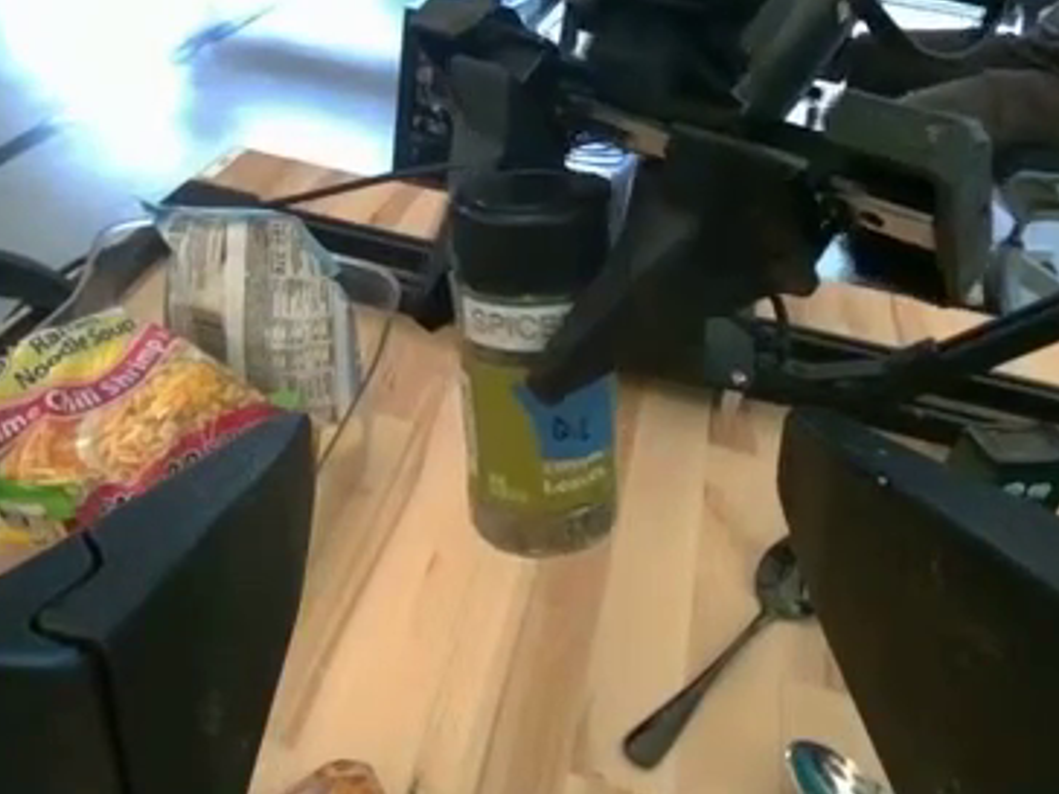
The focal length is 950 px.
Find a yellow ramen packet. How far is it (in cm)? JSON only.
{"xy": [106, 402], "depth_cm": 41.7}
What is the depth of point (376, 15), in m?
4.10
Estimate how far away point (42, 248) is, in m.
2.26
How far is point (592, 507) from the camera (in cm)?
26.2
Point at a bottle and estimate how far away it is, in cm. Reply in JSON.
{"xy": [525, 210], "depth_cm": 23.8}
